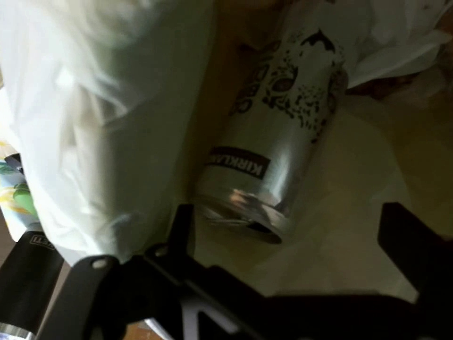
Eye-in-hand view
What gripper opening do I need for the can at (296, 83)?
4.8cm
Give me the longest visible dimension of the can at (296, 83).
12.1cm
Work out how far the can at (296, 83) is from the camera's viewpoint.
17.6cm
